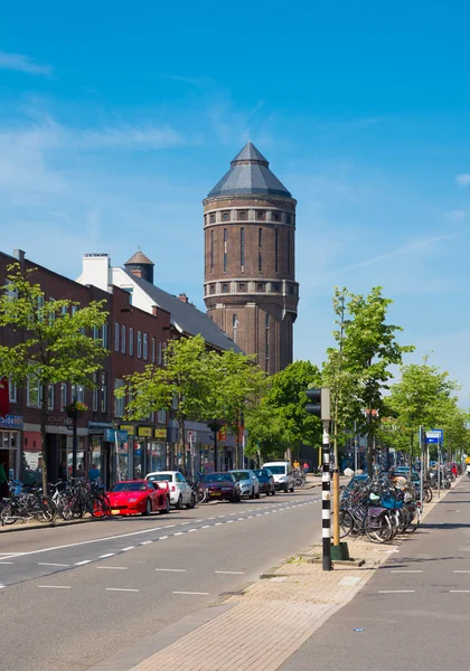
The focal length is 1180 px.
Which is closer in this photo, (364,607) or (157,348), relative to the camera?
(364,607)

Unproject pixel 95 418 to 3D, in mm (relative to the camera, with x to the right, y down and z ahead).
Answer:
(-7242, 4334, 61312)

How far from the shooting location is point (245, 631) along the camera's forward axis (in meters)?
11.4

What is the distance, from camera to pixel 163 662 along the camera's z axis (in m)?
9.46

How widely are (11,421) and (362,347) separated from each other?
2159 centimetres

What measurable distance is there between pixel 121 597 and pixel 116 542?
411 inches

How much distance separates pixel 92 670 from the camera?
31.1 feet

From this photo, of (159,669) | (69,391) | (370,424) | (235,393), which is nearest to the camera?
(159,669)

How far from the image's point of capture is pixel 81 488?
1447 inches

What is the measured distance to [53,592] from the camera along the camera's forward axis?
1530cm

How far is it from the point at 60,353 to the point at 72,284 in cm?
2063

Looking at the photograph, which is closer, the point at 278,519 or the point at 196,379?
the point at 278,519

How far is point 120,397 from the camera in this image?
62.2 metres

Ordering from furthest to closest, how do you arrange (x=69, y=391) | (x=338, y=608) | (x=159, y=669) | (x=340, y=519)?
(x=69, y=391)
(x=340, y=519)
(x=338, y=608)
(x=159, y=669)

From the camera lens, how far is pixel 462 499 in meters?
57.5

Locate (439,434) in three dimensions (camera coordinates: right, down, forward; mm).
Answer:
(8224, 3988, 47500)

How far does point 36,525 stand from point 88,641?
21.9 meters

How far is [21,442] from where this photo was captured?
5041 centimetres

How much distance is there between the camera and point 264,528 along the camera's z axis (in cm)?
3144

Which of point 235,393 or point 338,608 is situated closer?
point 338,608

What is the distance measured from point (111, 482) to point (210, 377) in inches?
324

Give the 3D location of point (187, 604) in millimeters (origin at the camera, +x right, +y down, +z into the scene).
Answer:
(-575, 3255, 14266)

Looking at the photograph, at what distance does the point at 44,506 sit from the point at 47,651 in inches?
946
